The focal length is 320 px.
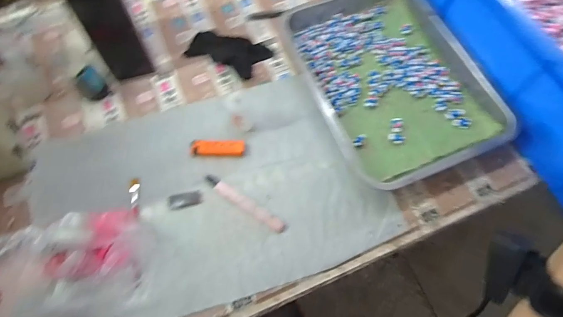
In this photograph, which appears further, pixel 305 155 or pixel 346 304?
pixel 346 304

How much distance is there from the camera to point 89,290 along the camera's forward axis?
0.38 m

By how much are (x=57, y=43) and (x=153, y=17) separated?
0.17m

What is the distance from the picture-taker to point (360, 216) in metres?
0.46

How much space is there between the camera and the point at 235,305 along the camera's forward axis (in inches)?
16.05

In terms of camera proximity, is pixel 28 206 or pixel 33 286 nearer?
pixel 33 286

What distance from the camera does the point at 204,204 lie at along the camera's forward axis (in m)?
0.45

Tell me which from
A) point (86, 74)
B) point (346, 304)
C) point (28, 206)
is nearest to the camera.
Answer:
point (28, 206)

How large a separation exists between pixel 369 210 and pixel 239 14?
42.2 cm

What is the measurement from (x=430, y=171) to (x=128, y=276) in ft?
1.38

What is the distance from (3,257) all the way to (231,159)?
0.28 m

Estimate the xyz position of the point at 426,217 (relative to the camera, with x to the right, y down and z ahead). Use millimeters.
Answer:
(209, 85, 458)

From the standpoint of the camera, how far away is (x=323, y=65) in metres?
0.54

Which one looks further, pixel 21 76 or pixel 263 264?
pixel 21 76

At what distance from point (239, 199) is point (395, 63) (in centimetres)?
34.8

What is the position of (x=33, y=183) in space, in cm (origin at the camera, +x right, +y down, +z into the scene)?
(-36.2, 3.7, 46.4)

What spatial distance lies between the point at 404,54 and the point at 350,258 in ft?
1.16

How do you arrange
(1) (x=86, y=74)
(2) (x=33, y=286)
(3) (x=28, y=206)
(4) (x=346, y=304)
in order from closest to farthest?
(2) (x=33, y=286)
(3) (x=28, y=206)
(1) (x=86, y=74)
(4) (x=346, y=304)

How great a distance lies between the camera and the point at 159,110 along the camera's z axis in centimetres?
51.8

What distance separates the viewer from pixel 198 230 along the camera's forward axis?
0.44 meters

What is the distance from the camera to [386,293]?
106.3cm

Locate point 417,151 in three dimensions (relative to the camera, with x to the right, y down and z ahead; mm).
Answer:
(211, -11, 495)

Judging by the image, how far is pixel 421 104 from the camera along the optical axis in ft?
1.72
